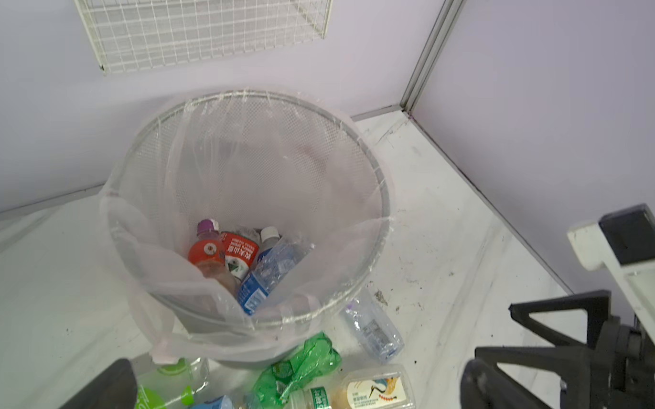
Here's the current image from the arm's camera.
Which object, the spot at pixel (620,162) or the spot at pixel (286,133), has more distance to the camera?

the spot at pixel (620,162)

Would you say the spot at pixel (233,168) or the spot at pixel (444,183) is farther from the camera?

the spot at pixel (444,183)

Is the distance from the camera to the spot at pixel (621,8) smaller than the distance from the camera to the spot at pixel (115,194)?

no

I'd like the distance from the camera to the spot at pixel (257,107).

39.7 cm

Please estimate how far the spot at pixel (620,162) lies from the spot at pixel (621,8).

23.2 cm

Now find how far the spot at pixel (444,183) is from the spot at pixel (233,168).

51.4 cm

